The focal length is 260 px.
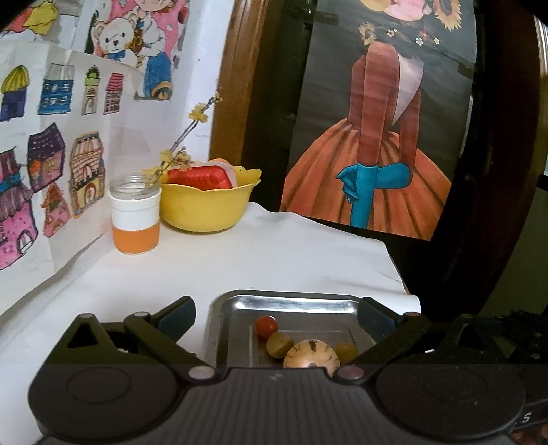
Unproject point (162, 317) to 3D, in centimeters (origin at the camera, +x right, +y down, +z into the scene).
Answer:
(-5.1, 3.5, 10.1)

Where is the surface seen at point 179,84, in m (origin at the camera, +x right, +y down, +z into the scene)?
(-0.204, -0.323, 0.436)

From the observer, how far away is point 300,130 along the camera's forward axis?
716 mm

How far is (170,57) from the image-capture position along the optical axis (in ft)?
1.177

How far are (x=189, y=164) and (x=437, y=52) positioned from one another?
86.5 centimetres

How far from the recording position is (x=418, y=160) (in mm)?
727

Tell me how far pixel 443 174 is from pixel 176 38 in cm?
88.8

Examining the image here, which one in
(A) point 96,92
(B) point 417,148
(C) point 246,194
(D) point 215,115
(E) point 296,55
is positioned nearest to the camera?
(A) point 96,92

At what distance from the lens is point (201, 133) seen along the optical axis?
1.762ft

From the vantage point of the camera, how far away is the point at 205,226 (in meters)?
0.418

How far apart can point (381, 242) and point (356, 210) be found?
0.976 feet

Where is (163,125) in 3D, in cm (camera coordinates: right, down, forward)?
(-22.4, -22.3, 43.3)

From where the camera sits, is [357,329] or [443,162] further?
[443,162]

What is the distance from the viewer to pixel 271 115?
70.1 cm

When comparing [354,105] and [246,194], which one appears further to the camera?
[354,105]

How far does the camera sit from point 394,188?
0.775 meters

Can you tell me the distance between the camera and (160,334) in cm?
7.8

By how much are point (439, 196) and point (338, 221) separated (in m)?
0.396

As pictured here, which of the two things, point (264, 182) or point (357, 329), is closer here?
point (357, 329)

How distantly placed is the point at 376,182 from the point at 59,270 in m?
0.835

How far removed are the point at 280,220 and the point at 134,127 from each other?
1.150ft

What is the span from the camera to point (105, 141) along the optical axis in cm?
28.2

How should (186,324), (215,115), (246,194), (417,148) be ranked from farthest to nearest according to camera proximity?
(417,148), (215,115), (246,194), (186,324)
